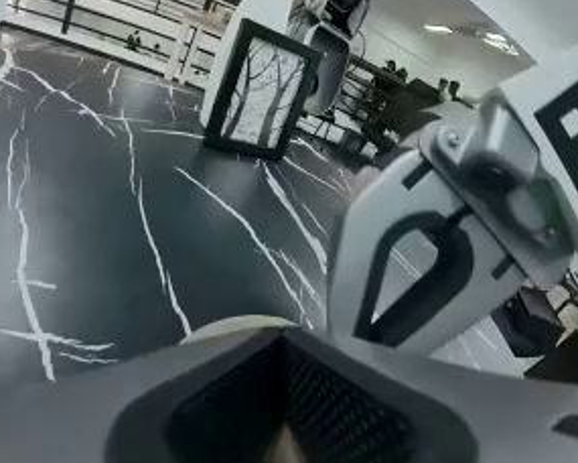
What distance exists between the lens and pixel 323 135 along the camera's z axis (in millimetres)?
3197

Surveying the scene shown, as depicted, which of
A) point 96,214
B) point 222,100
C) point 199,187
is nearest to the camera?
point 96,214

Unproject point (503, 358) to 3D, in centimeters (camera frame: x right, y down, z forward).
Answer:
(23.3, 14.5, 29.4)

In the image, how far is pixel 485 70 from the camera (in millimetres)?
3884

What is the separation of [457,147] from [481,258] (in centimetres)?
5.7

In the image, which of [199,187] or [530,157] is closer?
[530,157]

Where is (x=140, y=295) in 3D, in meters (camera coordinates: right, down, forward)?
(-0.086, 0.040, 0.170)

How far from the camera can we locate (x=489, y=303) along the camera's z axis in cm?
14.3

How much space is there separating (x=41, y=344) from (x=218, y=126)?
11.34 inches

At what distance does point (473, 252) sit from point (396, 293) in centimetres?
16.3

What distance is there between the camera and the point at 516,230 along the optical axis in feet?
0.425

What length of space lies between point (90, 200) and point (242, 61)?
22.2 cm

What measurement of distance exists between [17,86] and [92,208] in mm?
229

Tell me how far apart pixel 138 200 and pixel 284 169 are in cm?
21.5

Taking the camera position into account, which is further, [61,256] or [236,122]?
[236,122]

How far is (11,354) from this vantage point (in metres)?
0.109

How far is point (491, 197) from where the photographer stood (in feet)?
0.421

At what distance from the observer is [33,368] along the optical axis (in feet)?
0.364

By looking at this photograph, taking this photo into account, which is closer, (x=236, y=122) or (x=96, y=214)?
(x=96, y=214)

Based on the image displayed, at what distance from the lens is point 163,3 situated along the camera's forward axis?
98.41 inches

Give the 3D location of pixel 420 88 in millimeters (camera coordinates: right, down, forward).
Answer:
(1397, -1453, 2830)

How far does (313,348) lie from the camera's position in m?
0.104

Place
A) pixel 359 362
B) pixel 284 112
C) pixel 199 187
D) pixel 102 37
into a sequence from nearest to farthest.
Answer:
1. pixel 359 362
2. pixel 199 187
3. pixel 284 112
4. pixel 102 37
